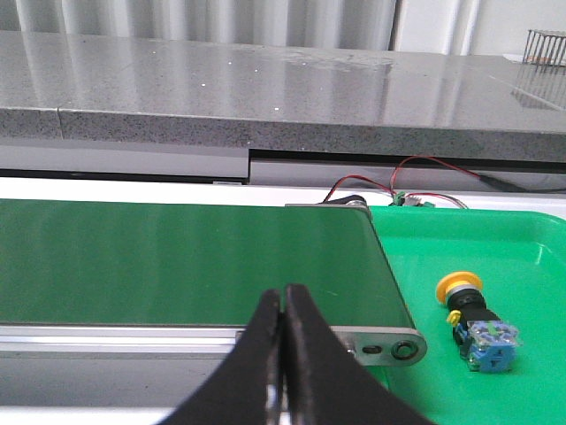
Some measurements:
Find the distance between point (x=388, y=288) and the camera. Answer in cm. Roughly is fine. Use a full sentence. From the lens, point (x=388, y=288) is about 29 centimetres away.
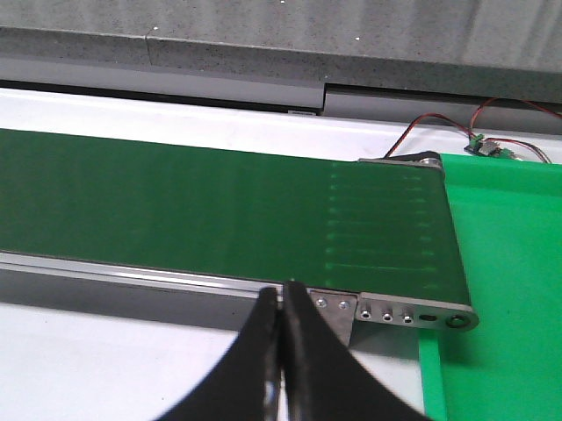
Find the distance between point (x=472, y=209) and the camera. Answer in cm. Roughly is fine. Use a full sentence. From the lens, point (x=472, y=209) is about 43 centimetres away.
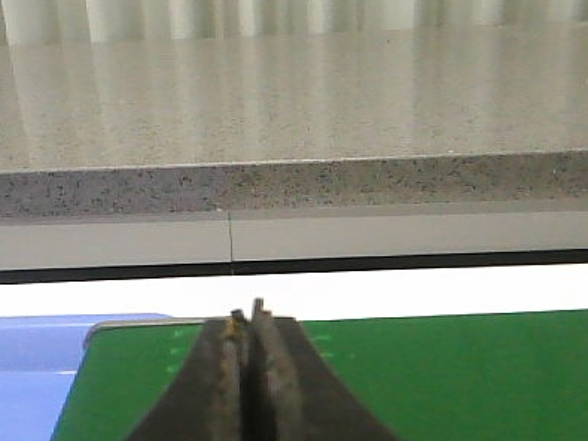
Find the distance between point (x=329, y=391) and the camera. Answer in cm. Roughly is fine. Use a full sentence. From the lens, point (x=329, y=391) is about 9 centimetres away.
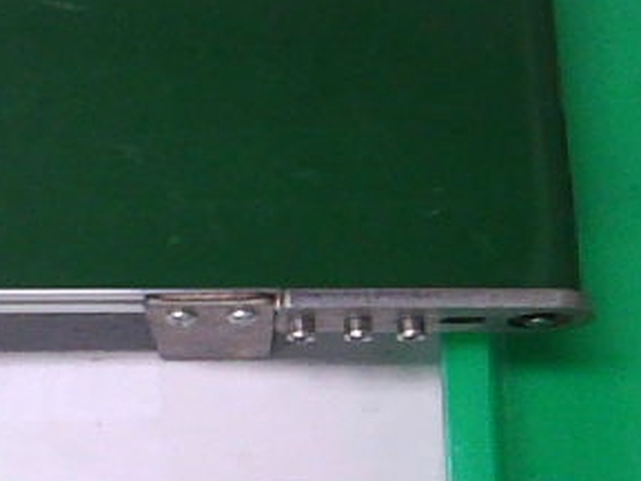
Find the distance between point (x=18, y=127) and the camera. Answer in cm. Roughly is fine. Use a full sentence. From the lens, point (x=18, y=127) is about 28 centimetres away.
